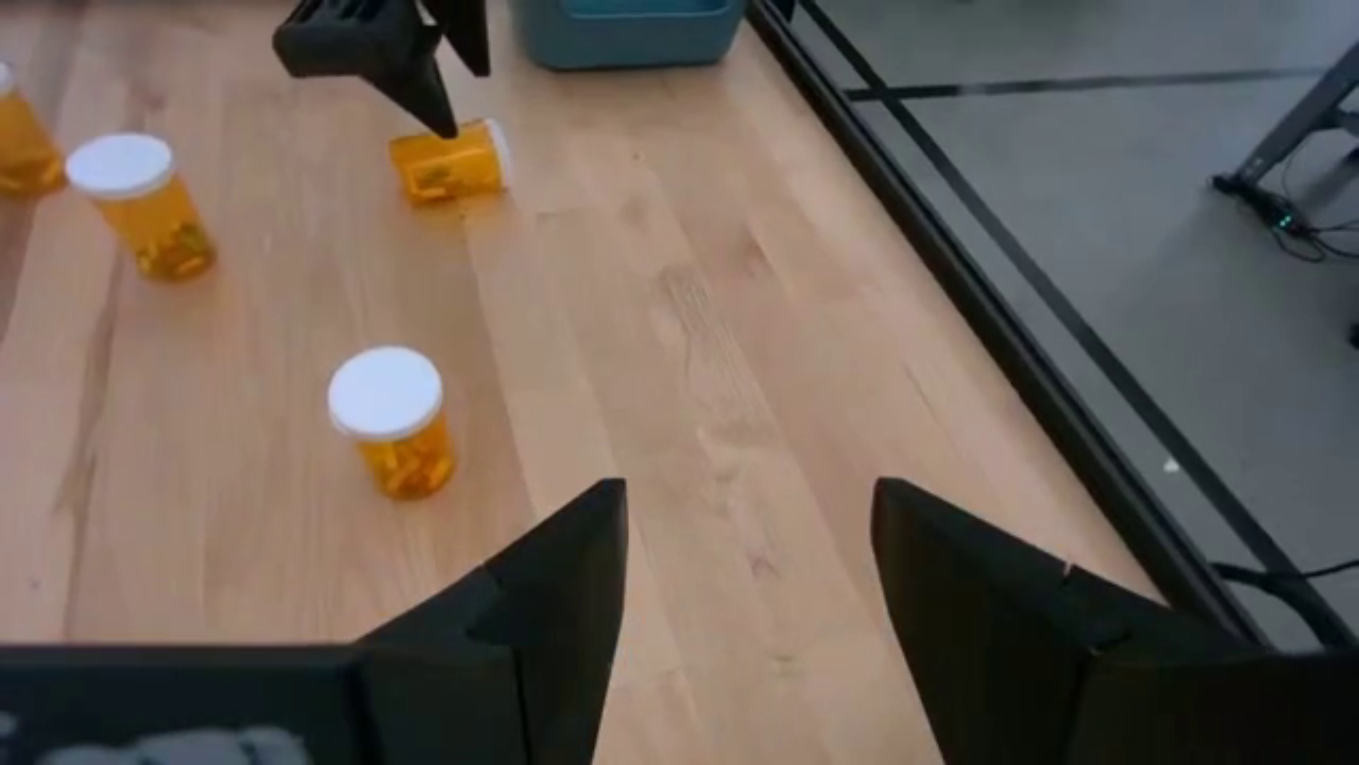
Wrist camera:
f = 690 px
Question: How distant is the round white cap at 385,383 from the bottle at 119,168, in cm?
Answer: A string stretched from the bottle at 119,168 to the round white cap at 385,383 would measure 19.3 cm.

Question: To pick up the round white cap at 385,383, how wide is it across, in cm?
Answer: Width-wise, the round white cap at 385,383 comes in at 4.4 cm.

Question: Give the depth of the round white cap at 385,383 relative to the camera. [cm]
Answer: The camera is separated from the round white cap at 385,383 by 28.7 cm.

Question: I'm about to grab the bottle at 119,168. How wide is it, in cm?
Answer: For the bottle at 119,168, the width is 4.1 cm.

Question: Estimate how far from the lens the bottle at 119,168 is. [cm]
Answer: The bottle at 119,168 is at a depth of 33.5 cm.

